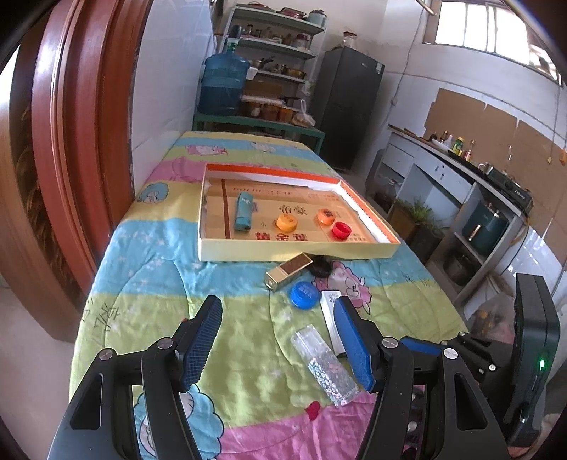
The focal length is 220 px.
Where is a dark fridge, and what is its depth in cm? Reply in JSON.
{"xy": [345, 106], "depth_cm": 192.6}
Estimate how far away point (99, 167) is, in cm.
19.2
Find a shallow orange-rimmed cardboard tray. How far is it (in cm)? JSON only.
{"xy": [294, 252], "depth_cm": 26.2}
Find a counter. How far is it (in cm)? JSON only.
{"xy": [456, 166], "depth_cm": 88.0}
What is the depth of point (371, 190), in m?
1.745
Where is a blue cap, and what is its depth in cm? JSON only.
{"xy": [303, 294], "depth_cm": 22.1}
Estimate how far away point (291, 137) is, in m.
2.202
